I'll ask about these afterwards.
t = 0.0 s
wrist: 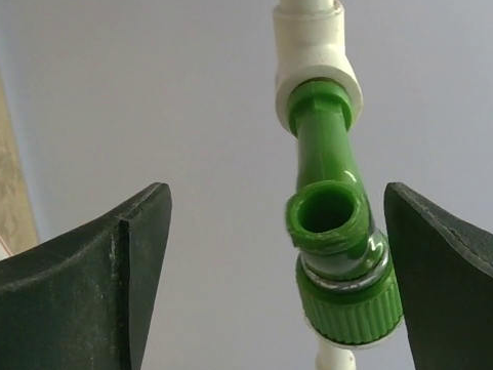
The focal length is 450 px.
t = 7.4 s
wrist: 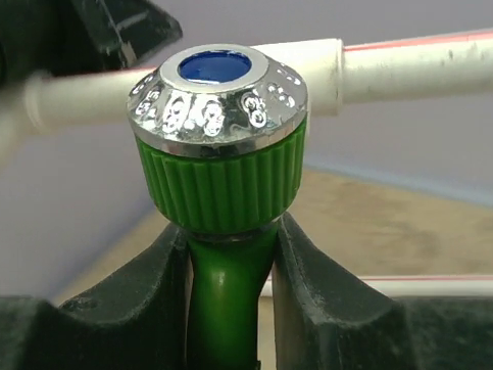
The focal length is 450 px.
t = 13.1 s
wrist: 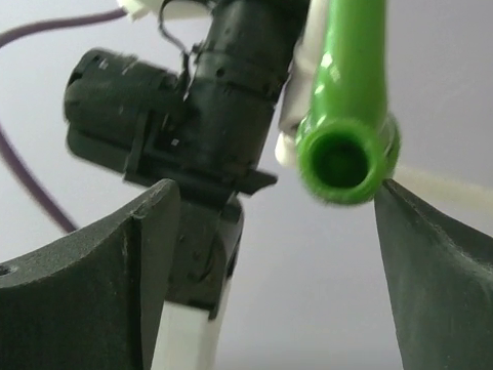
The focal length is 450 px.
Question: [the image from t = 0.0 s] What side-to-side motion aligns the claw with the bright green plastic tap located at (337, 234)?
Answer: 0.6 inches to the right or so.

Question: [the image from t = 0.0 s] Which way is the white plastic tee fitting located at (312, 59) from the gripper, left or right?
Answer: Right for the white plastic tee fitting located at (312, 59).

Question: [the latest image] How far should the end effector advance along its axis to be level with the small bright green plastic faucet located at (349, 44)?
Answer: About 0.8 inches.

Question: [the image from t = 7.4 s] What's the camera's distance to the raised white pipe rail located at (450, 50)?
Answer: 6.9 inches.

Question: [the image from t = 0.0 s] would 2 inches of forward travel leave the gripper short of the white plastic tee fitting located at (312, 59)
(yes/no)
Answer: yes

